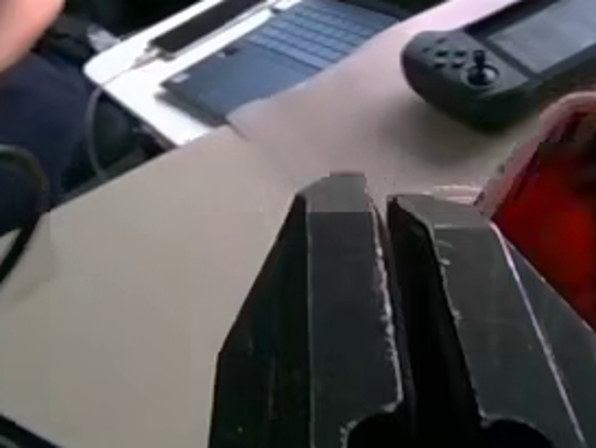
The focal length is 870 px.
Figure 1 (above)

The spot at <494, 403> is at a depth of 6.7 cm.
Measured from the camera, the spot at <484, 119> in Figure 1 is 55.2 cm away.
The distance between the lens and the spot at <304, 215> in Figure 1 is 8.5 cm.
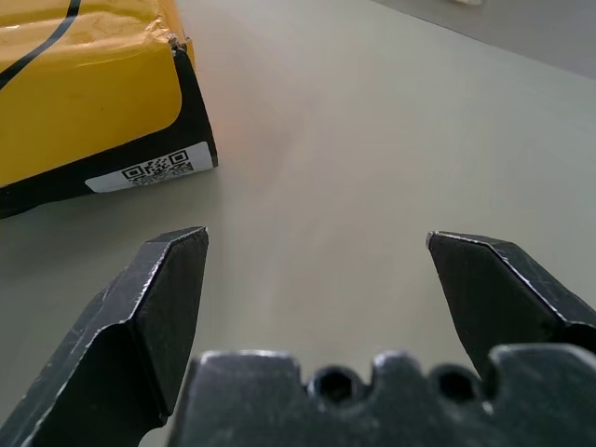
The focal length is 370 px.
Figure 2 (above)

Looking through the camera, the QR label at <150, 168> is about 16.3 cm away.
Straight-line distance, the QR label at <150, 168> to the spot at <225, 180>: 3.4 cm.
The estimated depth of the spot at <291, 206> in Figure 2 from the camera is 16.8 cm.
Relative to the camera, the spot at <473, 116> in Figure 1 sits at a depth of 55.6 cm.
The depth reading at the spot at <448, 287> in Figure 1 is 7.5 cm.
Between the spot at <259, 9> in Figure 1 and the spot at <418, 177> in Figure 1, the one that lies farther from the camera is the spot at <259, 9> in Figure 1.
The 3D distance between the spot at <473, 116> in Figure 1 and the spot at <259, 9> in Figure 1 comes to 75.4 cm.
